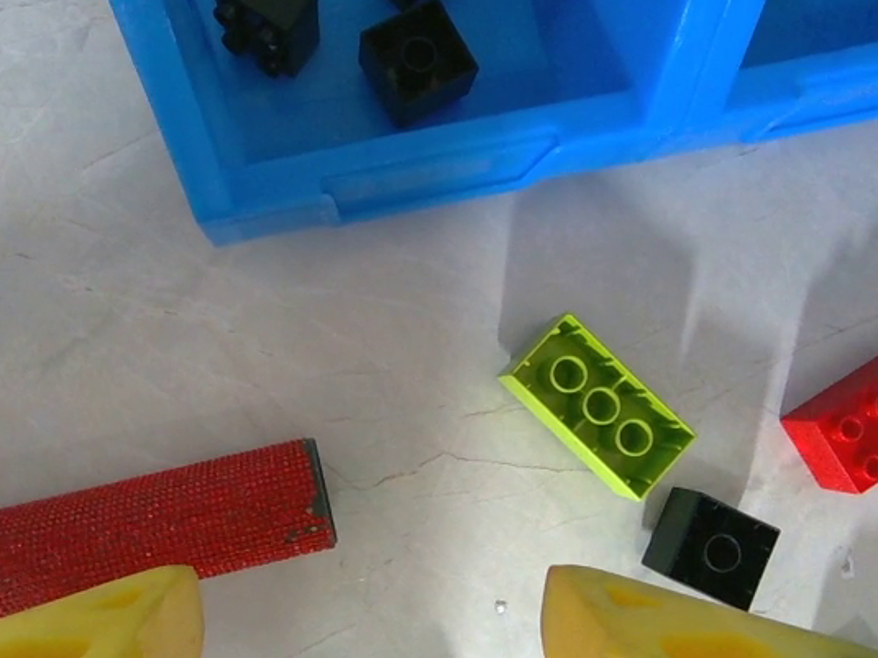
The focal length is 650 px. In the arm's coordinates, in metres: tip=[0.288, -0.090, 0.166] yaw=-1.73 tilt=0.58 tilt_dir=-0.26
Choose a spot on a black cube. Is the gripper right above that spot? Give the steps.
Black cube: at (709, 537)
Spot straight below the gripper: (344, 502)
Gap right in the image ≈ 0.126 m
Gap up in the image ≈ -0.012 m
Image right, in the arm's axes = (cos(yaw), sin(yaw)) = (cos(-1.73), sin(-1.73)) = (-0.159, -0.987)
Image up, in the arm's axes = (-sin(yaw), cos(yaw)) = (0.987, -0.159)
Move = gap right × image right + gap up × image up = 0.126 × (-0.159, -0.987) + (-0.012) × (0.987, -0.159) = (-0.032, -0.122) m
New position = tip + move = (0.288, -0.090) + (-0.032, -0.122) = (0.256, -0.212) m
Distance to move = √((-0.032)² + (-0.122)²) = 0.126 m
Lined up (within 0.02 m)? 0.126 ≥ 0.02, so no
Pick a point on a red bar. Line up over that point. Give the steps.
Red bar: at (81, 537)
Spot straight below the gripper: (344, 502)
Gap right in the image ≈ -0.083 m
Gap up in the image ≈ -0.006 m
Image right, in the arm's axes = (cos(yaw), sin(yaw)) = (cos(-1.73), sin(-1.73)) = (-0.159, -0.987)
Image up, in the arm's axes = (-sin(yaw), cos(yaw)) = (0.987, -0.159)
Move = gap right × image right + gap up × image up = -0.083 × (-0.159, -0.987) + (-0.006) × (0.987, -0.159) = (0.007, 0.083) m
New position = tip + move = (0.288, -0.090) + (0.007, 0.083) = (0.295, -0.007) m
Distance to move = √(0.007² + 0.083²) = 0.083 m
Lined up before the move (within 0.02 m)? 0.083 ≥ 0.02, so no
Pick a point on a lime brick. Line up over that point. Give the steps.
Lime brick: at (598, 406)
Spot straight below the gripper: (344, 502)
Gap right in the image ≈ 0.091 m
Gap up in the image ≈ 0.034 m
Image right, in the arm's axes = (cos(yaw), sin(yaw)) = (cos(-1.73), sin(-1.73)) = (-0.159, -0.987)
Image up, in the arm's axes = (-sin(yaw), cos(yaw)) = (0.987, -0.159)
Move = gap right × image right + gap up × image up = 0.091 × (-0.159, -0.987) + 0.034 × (0.987, -0.159) = (0.019, -0.095) m
New position = tip + move = (0.288, -0.090) + (0.019, -0.095) = (0.307, -0.185) m
Distance to move = √(0.019² + (-0.095)²) = 0.097 m
Lined up before the move (within 0.02 m)? 0.097 ≥ 0.02, so no
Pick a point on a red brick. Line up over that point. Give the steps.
Red brick: at (844, 422)
Spot straight below the gripper: (344, 502)
Gap right in the image ≈ 0.178 m
Gap up in the image ≈ 0.027 m
Image right, in the arm's axes = (cos(yaw), sin(yaw)) = (cos(-1.73), sin(-1.73)) = (-0.159, -0.987)
Image up, in the arm's axes = (-sin(yaw), cos(yaw)) = (0.987, -0.159)
Move = gap right × image right + gap up × image up = 0.178 × (-0.159, -0.987) + 0.027 × (0.987, -0.159) = (-0.002, -0.180) m
New position = tip + move = (0.288, -0.090) + (-0.002, -0.180) = (0.286, -0.270) m
Distance to move = √((-0.002)² + (-0.180)²) = 0.180 m
Lined up before the move (within 0.02 m)? 0.180 ≥ 0.02, so no
